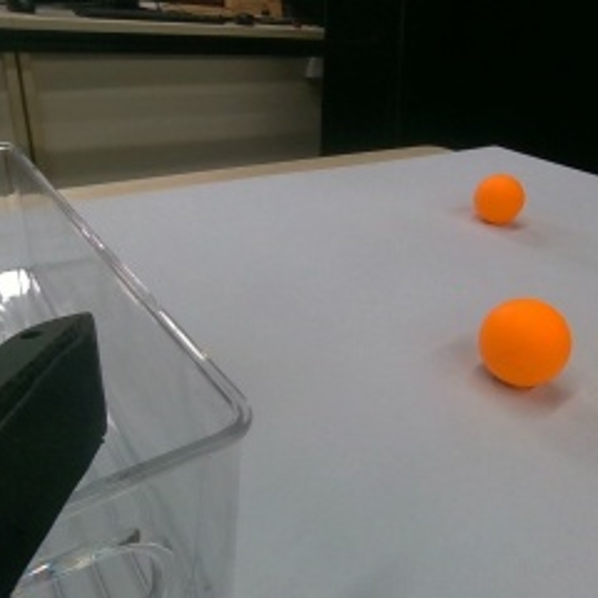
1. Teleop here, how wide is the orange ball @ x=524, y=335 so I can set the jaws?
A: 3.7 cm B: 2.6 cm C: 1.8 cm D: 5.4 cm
A
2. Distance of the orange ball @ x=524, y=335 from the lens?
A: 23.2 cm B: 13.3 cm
A
